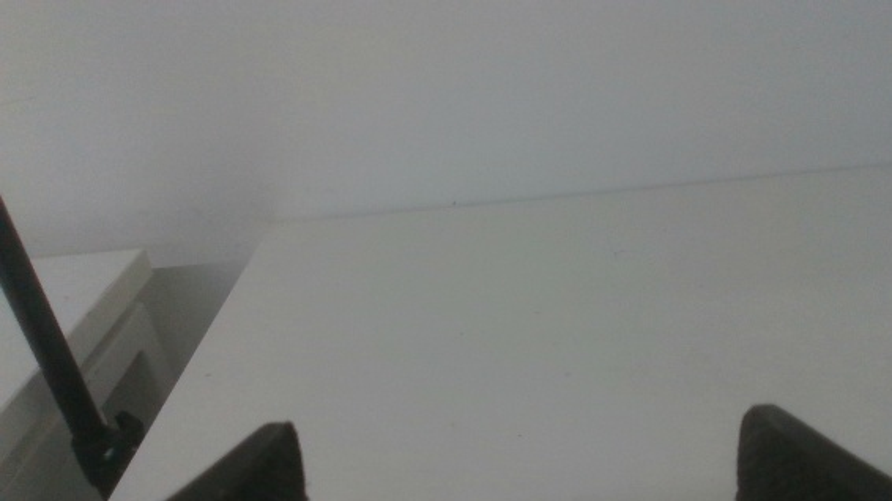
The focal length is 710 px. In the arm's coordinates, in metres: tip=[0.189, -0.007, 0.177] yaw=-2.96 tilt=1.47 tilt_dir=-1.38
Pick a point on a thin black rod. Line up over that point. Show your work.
Thin black rod: at (57, 355)
Where the gripper would land: below the picture
Error right in the picture ≈ -0.276 m
Error up in the picture ≈ 0.266 m
Picture right, in the arm's axes = (cos(yaw), sin(yaw)) = (cos(-2.96), sin(-2.96)) = (-0.984, -0.181)
Picture up, in the arm's axes = (-sin(yaw), cos(yaw)) = (0.181, -0.984)
Move = error right * picture right + error up * picture up = -0.276 * (-0.984, -0.181) + 0.266 * (0.181, -0.984) = (0.320, -0.212) m
Goal = tip + move = (0.189, -0.007) + (0.320, -0.212) = (0.509, -0.219) m
Distance to move = sqrt(0.320^2 + (-0.212)^2) = 0.384 m
Already lined up (within 0.02 m)? 0.384 >= 0.02, so no
